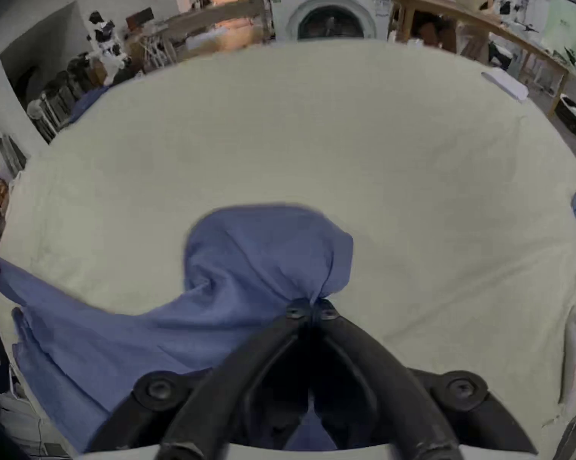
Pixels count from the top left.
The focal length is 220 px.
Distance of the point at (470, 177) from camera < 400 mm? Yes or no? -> yes
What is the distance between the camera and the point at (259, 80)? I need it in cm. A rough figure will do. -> 37
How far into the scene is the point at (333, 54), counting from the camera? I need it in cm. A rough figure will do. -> 41
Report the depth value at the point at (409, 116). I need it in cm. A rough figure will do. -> 26
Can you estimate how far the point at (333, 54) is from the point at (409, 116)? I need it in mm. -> 320
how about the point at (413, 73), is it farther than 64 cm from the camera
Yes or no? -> no
